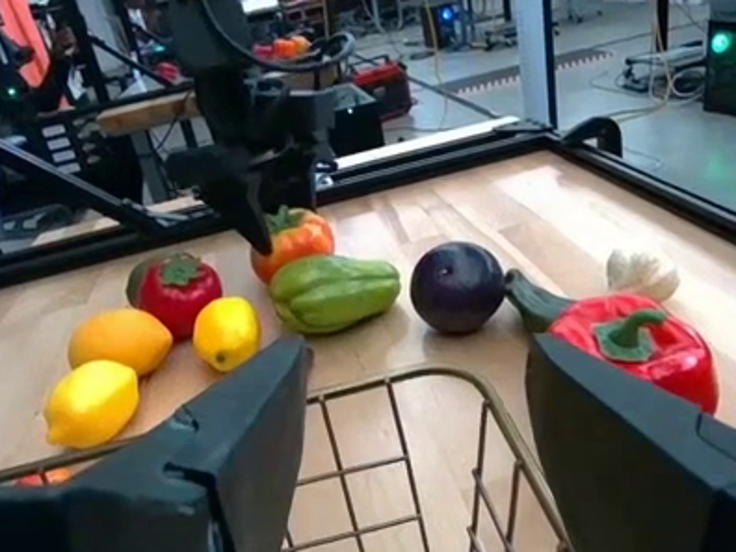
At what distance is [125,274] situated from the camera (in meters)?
0.686

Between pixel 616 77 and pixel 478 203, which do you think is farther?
pixel 616 77

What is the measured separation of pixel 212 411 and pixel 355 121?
2483mm

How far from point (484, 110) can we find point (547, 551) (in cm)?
379.3

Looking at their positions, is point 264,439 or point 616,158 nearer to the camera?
point 264,439

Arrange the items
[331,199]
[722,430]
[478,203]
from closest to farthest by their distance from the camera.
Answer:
[722,430] < [478,203] < [331,199]

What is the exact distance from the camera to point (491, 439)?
0.347m

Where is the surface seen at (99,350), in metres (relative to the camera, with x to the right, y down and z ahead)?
(-0.203, 0.056, 0.446)

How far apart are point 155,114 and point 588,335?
2075 mm

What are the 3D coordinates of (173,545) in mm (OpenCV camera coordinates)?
(-16, 23, 50)

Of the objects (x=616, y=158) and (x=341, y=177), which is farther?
(x=341, y=177)

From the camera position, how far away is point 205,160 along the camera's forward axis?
47.2 cm

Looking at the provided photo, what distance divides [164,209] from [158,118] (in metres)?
1.416

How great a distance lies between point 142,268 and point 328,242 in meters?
0.172

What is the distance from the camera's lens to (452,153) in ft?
2.592

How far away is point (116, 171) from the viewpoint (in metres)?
2.214

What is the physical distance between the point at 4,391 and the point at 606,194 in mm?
601

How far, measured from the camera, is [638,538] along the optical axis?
7.1 cm

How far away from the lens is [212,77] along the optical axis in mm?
481

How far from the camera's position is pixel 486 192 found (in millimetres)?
699

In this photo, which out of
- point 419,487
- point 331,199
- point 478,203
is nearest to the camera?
point 419,487

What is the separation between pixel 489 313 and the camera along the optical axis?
434 mm

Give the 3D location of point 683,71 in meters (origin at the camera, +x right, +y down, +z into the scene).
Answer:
(2.025, -1.316, 3.860)
